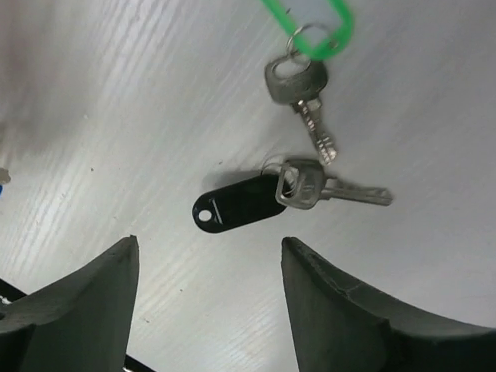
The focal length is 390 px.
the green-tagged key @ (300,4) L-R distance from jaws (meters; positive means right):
0.034
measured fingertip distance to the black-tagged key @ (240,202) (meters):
0.042
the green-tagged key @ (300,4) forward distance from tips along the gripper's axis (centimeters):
6.6
